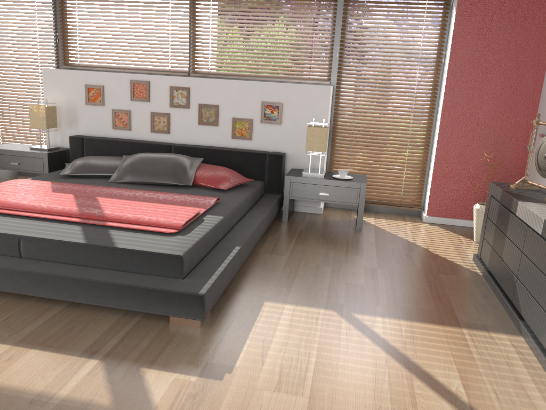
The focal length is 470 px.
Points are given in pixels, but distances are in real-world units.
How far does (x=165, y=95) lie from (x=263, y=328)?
2964mm

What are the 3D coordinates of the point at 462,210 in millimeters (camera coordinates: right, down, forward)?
(1773, 47, 4424)

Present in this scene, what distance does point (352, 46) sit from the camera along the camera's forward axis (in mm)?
4428

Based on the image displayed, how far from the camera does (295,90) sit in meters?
4.35

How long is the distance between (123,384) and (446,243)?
9.45 ft

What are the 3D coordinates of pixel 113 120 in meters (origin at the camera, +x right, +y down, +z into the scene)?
(-1.60, -0.85, 4.73)

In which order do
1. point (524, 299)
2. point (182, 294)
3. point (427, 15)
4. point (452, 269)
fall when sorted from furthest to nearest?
point (427, 15), point (452, 269), point (524, 299), point (182, 294)

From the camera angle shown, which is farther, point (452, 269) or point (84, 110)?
point (84, 110)

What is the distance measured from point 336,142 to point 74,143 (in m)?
2.58

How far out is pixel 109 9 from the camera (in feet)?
15.6

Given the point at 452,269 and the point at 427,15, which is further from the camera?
the point at 427,15

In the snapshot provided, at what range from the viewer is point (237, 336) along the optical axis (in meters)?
2.27

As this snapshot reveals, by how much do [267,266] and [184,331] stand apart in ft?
3.25

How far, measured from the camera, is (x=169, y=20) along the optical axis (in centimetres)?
475

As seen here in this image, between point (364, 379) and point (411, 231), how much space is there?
7.80ft

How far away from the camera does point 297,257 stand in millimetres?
3370

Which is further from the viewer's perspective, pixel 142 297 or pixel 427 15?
pixel 427 15

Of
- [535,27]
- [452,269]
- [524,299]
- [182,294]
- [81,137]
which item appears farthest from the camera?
[81,137]

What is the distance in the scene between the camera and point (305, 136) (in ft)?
14.5

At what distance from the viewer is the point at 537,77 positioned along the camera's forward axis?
4.05 metres

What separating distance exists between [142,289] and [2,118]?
13.3ft

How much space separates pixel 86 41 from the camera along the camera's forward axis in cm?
488

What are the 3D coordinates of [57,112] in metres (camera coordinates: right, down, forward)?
(-2.20, -0.95, 4.83)
